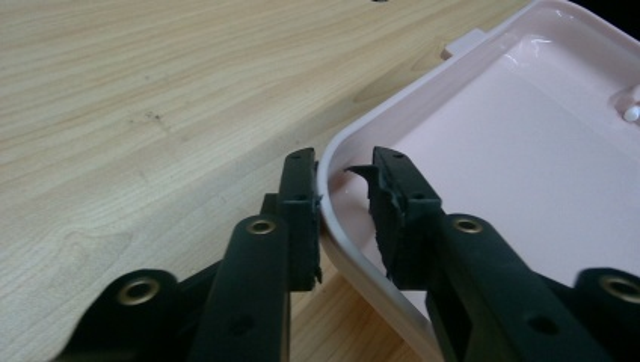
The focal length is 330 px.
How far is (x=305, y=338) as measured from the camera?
16.8cm

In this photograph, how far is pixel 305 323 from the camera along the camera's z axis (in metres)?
0.17

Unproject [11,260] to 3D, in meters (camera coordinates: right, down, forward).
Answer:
(-0.137, 0.035, 0.145)

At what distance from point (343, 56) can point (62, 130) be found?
0.20 meters

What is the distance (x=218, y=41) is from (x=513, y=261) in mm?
235

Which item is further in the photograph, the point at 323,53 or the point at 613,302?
the point at 323,53

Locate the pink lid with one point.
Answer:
(529,136)

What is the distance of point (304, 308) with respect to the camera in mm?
174

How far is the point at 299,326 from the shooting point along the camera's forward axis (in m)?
0.17

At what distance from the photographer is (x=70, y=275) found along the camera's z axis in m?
0.15

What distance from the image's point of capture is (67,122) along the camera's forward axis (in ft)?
0.58

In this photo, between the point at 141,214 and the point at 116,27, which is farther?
the point at 116,27

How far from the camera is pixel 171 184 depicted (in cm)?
18.1

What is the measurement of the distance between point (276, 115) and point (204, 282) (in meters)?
0.17

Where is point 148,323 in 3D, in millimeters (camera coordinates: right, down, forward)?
(-28, 23, 54)

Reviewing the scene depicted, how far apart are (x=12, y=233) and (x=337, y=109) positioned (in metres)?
0.19

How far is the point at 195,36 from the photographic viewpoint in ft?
0.76

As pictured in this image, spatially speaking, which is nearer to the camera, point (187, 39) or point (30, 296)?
point (30, 296)
